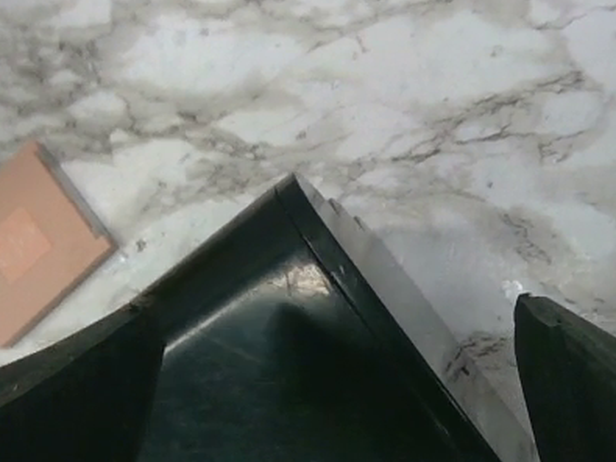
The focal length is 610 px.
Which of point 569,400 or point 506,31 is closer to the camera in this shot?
point 569,400

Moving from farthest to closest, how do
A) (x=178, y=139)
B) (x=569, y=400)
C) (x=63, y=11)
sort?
(x=63, y=11), (x=178, y=139), (x=569, y=400)

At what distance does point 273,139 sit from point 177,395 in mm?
232

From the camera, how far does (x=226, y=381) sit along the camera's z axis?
19.9 centimetres

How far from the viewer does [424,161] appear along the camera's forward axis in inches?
14.82

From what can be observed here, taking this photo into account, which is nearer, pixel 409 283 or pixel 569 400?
pixel 569 400

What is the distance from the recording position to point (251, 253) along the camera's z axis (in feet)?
0.677

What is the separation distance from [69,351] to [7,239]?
1.186ft

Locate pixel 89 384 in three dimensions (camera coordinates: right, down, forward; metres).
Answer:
(-0.039, 0.027, 0.113)

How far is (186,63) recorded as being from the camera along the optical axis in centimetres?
42.9

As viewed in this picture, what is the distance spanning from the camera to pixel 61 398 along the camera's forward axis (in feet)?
0.338

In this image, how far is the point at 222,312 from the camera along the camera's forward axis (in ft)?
0.667

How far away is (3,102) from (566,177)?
1.302 ft

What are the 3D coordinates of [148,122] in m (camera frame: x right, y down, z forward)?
(-0.108, -0.075, 0.431)

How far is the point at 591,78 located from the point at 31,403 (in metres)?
0.356

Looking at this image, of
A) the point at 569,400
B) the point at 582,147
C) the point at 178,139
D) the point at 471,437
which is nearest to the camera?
the point at 569,400

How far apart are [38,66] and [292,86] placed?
0.640ft

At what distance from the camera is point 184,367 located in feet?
0.670

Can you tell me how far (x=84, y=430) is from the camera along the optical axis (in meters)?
0.111

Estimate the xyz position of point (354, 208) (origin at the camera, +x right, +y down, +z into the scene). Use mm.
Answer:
(30, -14, 385)

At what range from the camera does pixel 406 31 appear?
0.390m

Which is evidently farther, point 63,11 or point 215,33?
point 63,11

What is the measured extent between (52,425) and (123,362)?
1.16 inches
